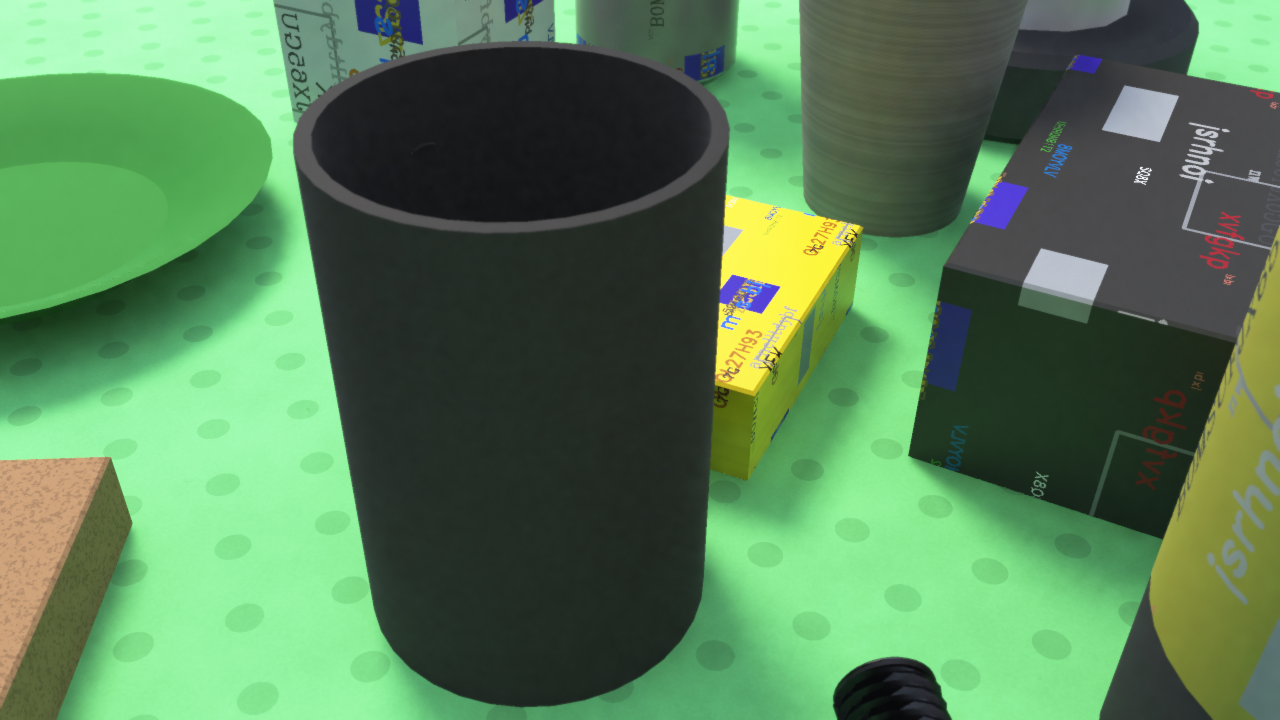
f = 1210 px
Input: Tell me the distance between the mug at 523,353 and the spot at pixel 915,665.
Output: Between the mug at 523,353 and the spot at pixel 915,665, the distance is 92 mm.
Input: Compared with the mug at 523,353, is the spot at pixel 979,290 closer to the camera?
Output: No
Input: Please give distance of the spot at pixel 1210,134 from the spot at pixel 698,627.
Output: A straight line from the spot at pixel 1210,134 to the spot at pixel 698,627 would be 194 mm long.
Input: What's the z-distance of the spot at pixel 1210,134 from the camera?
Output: The photo places the spot at pixel 1210,134 at a depth of 324 mm.
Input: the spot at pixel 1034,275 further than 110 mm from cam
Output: Yes
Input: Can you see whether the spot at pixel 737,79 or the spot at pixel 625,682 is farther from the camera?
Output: Given the spot at pixel 737,79 and the spot at pixel 625,682, the farther one from the lens is the spot at pixel 737,79.
